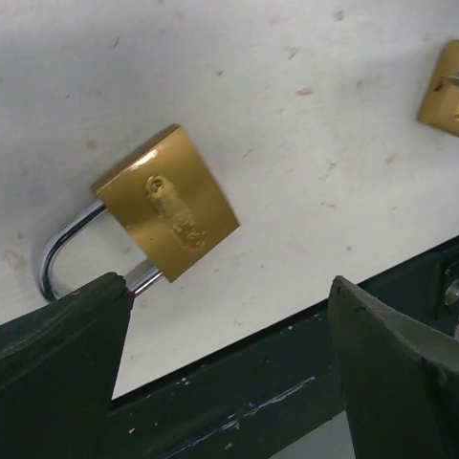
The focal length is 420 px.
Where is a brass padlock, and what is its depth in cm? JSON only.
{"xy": [159, 191], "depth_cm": 19.6}
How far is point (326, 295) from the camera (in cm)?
31.8
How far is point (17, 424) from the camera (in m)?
0.077
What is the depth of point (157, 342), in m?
0.250
